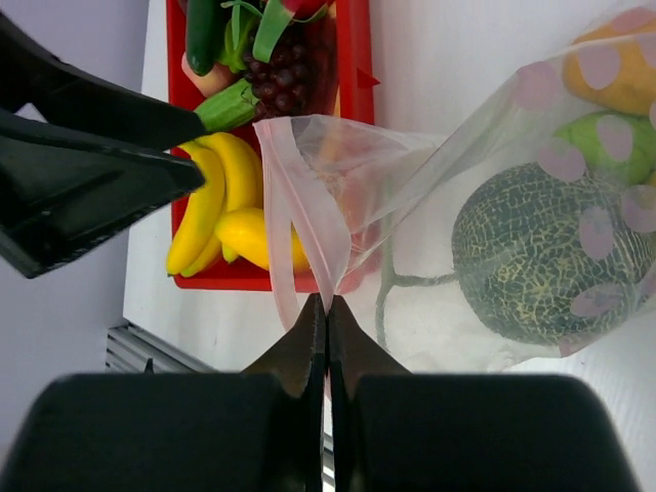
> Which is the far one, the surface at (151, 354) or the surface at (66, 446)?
the surface at (151, 354)
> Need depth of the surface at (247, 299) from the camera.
about 22.2 inches
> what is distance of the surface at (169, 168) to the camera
about 7.1 inches
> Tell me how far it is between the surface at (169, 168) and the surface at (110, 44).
about 27.7 inches
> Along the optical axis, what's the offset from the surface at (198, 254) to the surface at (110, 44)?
about 9.0 inches
